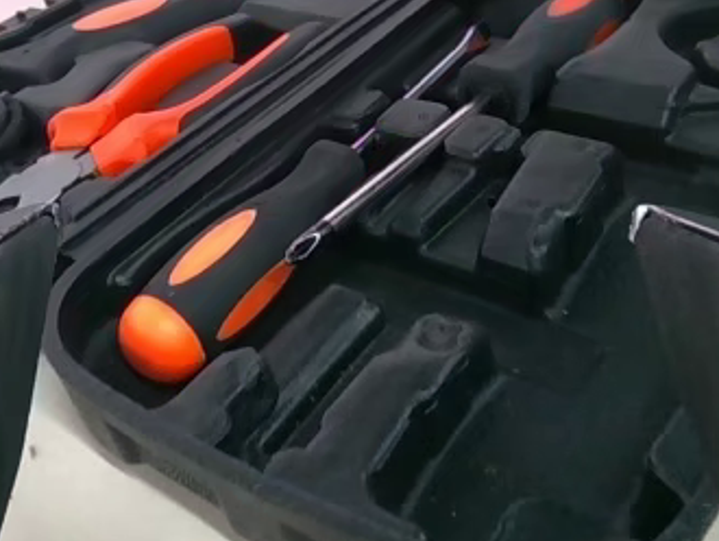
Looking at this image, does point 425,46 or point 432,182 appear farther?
point 425,46

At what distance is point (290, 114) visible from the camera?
238 millimetres

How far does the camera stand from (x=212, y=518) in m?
0.17

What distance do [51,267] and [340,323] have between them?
0.10m

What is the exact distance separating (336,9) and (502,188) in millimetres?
104

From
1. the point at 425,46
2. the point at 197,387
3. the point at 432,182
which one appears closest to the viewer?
the point at 197,387

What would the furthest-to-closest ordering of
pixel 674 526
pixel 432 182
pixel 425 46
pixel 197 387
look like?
pixel 425 46 > pixel 432 182 > pixel 197 387 > pixel 674 526

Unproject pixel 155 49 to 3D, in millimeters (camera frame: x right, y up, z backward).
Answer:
(-68, 74, -278)

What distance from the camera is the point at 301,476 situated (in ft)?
0.49

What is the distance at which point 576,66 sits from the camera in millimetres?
256

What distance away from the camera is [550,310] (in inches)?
7.80

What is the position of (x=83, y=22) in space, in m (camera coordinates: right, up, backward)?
(-0.099, 0.089, -0.295)

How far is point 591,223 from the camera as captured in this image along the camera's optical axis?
21.2 cm

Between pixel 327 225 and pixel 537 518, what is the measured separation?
0.09 metres

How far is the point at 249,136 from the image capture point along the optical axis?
0.23 meters

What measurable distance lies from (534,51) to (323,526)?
0.570ft

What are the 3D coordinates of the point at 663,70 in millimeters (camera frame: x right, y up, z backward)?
(86, 57, -250)

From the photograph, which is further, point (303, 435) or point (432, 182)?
point (432, 182)

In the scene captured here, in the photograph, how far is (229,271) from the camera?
0.637ft

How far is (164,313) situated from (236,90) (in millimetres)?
92

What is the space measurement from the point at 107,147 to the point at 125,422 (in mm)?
101

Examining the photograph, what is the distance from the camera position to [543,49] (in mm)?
262
